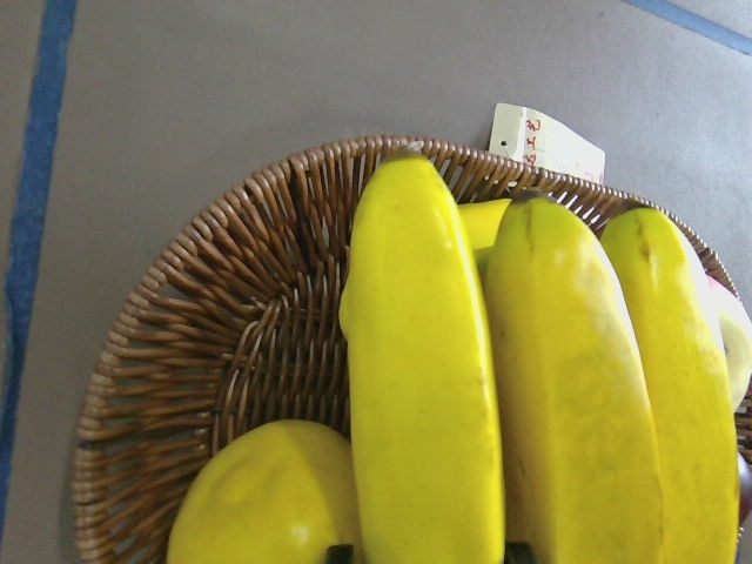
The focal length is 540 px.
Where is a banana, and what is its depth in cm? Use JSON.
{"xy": [424, 410], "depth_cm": 12.9}
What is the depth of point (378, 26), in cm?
23.9
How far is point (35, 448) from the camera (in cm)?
19.2
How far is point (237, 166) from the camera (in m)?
0.217
